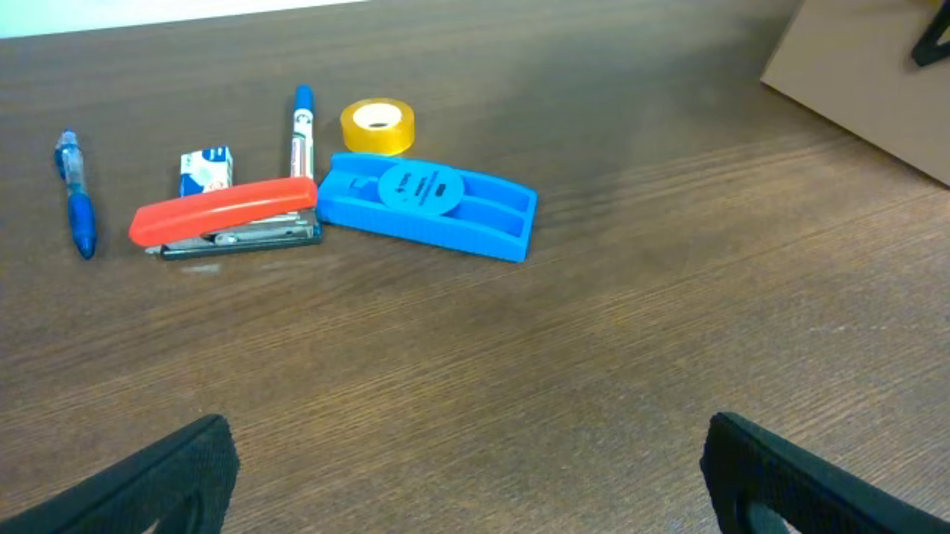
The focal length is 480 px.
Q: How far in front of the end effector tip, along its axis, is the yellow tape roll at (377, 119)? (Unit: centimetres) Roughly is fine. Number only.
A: 31
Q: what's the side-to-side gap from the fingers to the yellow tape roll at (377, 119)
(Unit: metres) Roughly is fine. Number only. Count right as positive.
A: -0.07
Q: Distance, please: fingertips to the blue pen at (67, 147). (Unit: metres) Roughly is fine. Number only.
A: 0.39
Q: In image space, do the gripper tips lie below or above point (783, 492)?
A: above
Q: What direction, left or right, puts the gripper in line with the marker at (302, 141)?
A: left
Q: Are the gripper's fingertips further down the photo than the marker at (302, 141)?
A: yes
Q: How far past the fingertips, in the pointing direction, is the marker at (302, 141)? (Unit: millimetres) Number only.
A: 281
